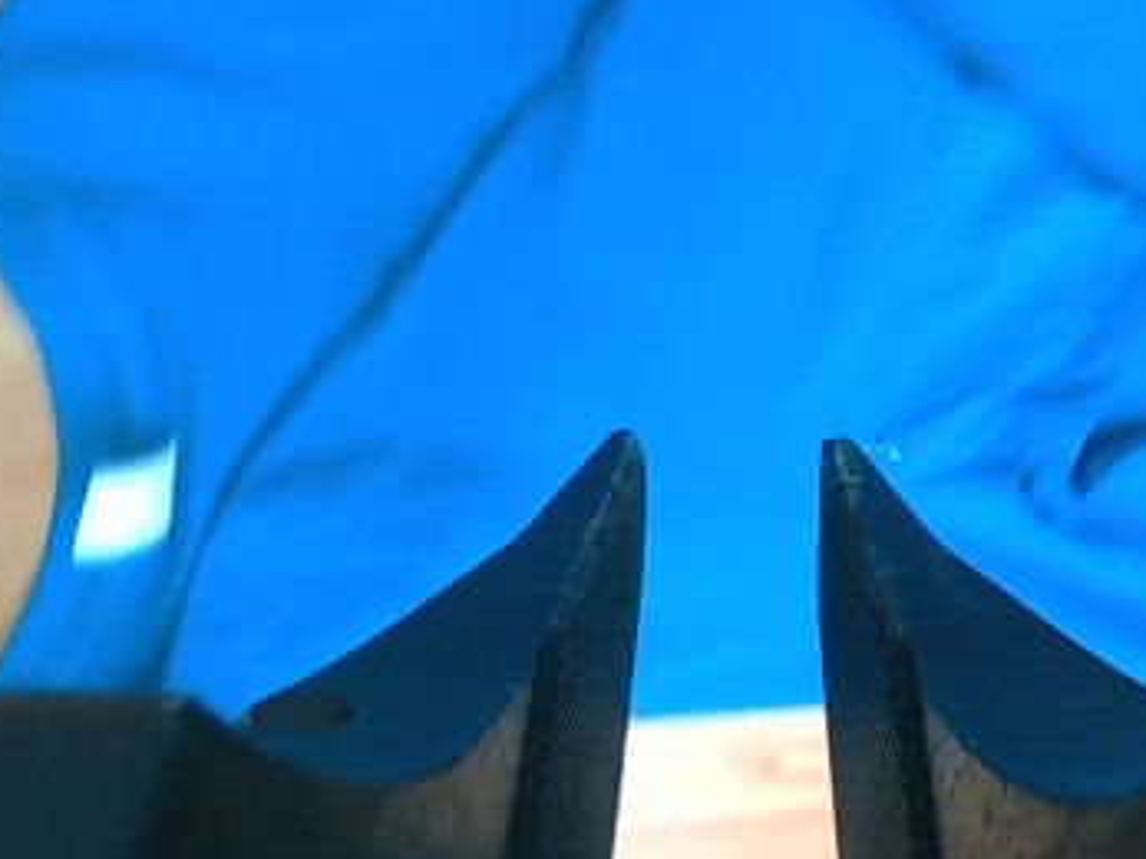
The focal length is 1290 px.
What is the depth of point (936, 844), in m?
0.064
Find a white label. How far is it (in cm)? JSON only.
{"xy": [127, 513], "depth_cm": 29.7}
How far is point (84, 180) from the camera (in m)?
0.256
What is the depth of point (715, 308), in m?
0.305
